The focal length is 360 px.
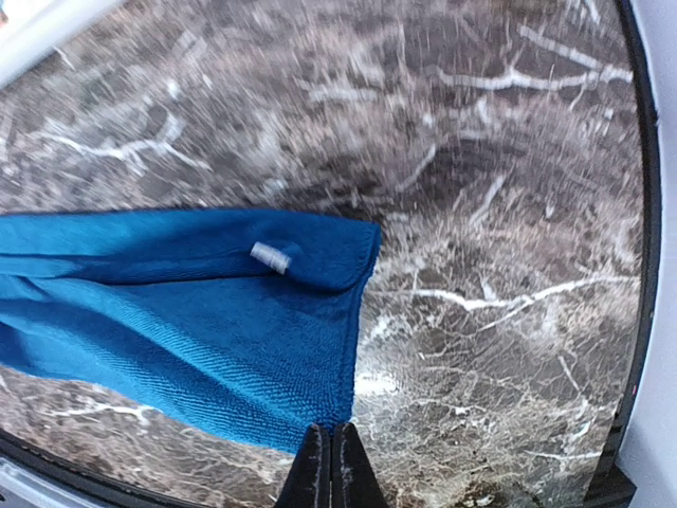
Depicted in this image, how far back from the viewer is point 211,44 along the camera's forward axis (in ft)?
0.800

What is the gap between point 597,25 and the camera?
8.27 inches

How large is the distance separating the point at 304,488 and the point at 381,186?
20.6 cm

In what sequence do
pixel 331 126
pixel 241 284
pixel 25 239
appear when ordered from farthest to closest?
pixel 25 239 > pixel 331 126 > pixel 241 284

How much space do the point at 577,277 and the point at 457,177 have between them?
12.3 centimetres

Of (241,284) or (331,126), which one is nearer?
(241,284)

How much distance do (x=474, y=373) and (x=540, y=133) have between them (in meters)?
0.185

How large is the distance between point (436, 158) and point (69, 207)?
12.23 inches

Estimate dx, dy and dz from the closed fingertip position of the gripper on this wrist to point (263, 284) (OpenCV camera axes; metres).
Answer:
(-0.040, -0.034, 0.127)

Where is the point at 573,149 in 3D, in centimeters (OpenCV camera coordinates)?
(18.6, -8.0, 22.5)

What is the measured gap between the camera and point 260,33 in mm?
240

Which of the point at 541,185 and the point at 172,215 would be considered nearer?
the point at 541,185

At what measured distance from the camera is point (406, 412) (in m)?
0.254

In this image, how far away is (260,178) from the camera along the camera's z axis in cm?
24.9

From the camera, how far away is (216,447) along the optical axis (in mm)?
272

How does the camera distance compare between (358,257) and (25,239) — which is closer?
(358,257)

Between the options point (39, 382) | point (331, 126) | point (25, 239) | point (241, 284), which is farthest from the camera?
point (39, 382)

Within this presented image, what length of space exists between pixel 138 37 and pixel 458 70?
269mm

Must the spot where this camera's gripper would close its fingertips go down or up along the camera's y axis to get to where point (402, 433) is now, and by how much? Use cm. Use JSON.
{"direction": "down", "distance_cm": 8.7}

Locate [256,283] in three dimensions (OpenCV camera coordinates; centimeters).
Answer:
(-4.5, 1.8, 22.2)

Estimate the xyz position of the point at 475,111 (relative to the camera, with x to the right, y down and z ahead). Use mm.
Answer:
(105, -102, 231)

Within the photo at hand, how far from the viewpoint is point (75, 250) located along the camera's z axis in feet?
0.860

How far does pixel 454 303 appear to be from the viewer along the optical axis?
0.244 m

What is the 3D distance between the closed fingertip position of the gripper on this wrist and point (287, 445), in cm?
2.1

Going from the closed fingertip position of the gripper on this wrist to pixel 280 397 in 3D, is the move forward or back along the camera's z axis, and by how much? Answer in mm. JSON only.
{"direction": "forward", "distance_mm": 19}

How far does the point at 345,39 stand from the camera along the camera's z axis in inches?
9.24

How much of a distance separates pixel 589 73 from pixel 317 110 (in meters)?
0.226
